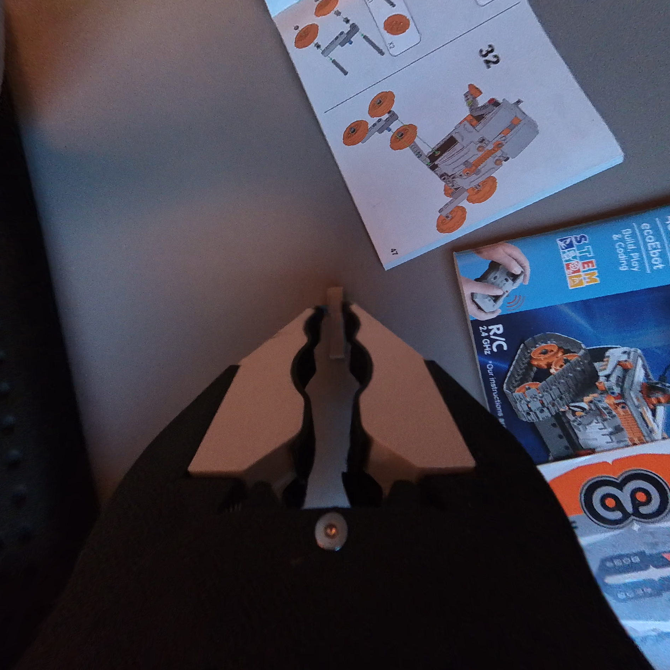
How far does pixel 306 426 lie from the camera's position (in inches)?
2.94

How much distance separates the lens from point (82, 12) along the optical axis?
0.221 m

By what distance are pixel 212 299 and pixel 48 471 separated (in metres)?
0.143

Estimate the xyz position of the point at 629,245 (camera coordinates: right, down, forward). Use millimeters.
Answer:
(133, -41, 128)

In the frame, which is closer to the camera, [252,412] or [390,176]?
[252,412]

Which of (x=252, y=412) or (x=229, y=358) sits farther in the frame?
(x=229, y=358)

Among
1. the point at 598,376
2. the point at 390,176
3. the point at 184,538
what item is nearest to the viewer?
the point at 184,538

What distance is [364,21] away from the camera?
0.539 feet

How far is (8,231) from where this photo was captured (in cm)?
19.7

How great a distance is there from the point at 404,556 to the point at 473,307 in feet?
0.400

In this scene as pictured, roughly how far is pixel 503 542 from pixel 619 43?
0.232 m

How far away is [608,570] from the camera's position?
0.123m

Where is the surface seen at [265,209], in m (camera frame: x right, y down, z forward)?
(-0.043, -0.078, 0.175)

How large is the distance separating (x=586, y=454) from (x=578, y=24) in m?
0.215

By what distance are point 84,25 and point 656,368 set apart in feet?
1.414

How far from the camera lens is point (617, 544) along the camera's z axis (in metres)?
0.123

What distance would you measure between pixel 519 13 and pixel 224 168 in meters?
0.184

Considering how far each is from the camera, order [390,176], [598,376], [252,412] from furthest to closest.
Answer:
[390,176] > [598,376] > [252,412]

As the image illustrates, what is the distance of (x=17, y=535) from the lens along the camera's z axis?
16.8cm

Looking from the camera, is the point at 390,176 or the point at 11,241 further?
the point at 11,241

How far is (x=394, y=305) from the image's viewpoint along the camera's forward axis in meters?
0.154

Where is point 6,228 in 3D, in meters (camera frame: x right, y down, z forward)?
(-0.228, -0.074, 0.197)

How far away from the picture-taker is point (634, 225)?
0.421 ft
